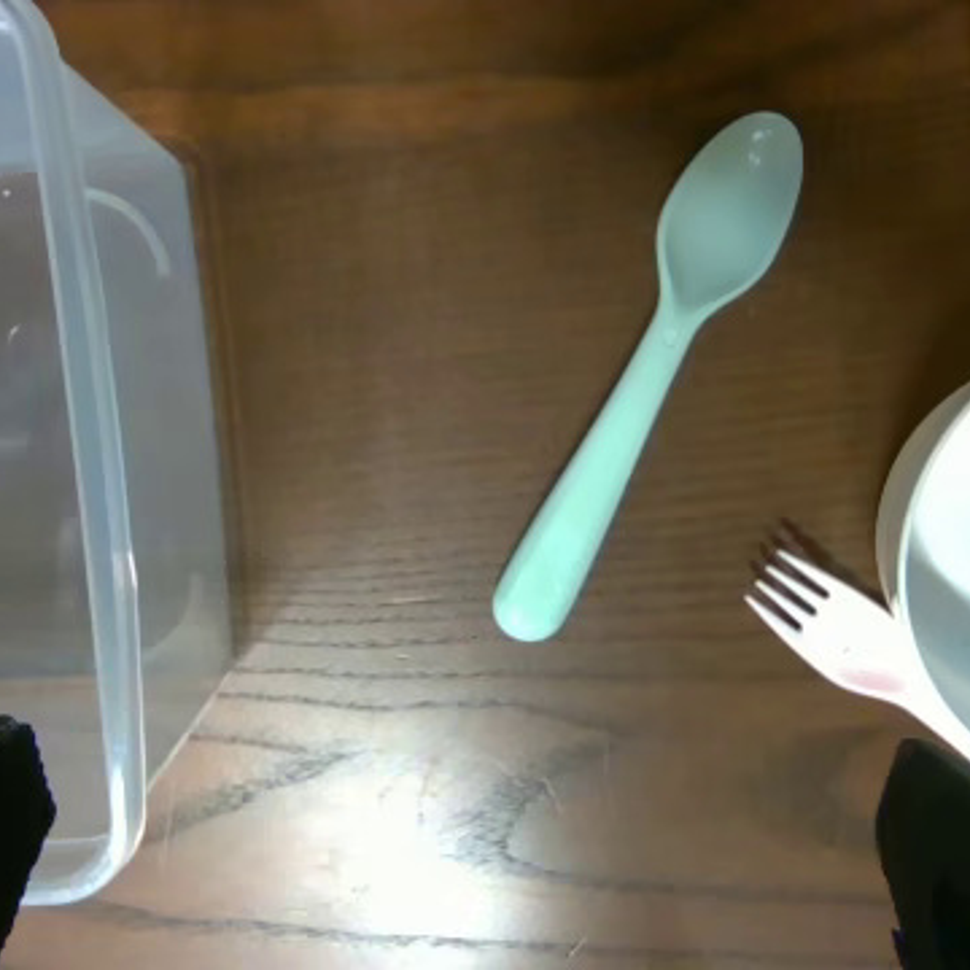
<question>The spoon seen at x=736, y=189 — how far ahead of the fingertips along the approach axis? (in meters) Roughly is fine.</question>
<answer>Estimated 0.18 meters.</answer>
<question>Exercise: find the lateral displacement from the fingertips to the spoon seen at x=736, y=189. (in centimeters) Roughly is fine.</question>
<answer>Just about 8 centimeters to the right.</answer>
